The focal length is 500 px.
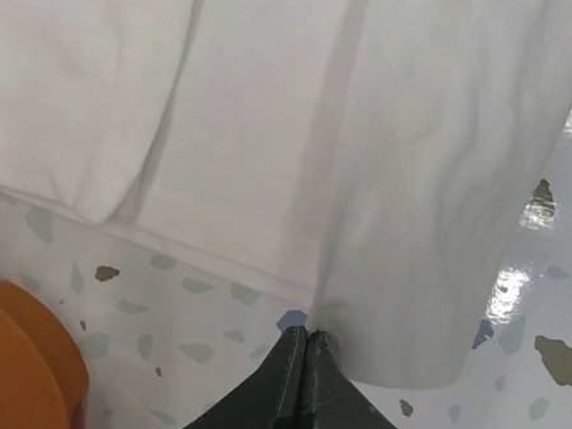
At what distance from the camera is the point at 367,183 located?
0.171 m

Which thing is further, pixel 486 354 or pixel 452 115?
pixel 486 354

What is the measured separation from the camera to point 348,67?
0.618 feet

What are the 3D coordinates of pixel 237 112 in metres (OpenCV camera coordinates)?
(-0.018, -0.039, 0.203)

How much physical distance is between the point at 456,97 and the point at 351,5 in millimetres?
51

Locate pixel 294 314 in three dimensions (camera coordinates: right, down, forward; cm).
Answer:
(0.4, 4.3, 21.5)

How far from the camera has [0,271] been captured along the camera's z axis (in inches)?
9.76

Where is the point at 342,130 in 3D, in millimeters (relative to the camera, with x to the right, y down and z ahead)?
(20, -29, 175)

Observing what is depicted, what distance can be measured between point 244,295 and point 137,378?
0.073 metres

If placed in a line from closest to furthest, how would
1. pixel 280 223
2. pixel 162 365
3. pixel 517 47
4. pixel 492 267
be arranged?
pixel 517 47
pixel 492 267
pixel 280 223
pixel 162 365

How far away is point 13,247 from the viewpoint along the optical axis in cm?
24.3

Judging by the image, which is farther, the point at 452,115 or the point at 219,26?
the point at 219,26

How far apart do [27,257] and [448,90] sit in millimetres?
199

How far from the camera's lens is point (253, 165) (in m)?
0.206

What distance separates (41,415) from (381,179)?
0.172m

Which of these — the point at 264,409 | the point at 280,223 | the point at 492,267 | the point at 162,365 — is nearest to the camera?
the point at 264,409

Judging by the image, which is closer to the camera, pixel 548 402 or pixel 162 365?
pixel 548 402

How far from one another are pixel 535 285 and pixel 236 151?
13.0 centimetres

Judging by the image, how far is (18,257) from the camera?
0.800 ft

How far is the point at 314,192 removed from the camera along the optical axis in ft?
0.660

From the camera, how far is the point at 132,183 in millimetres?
218

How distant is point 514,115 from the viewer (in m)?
0.168
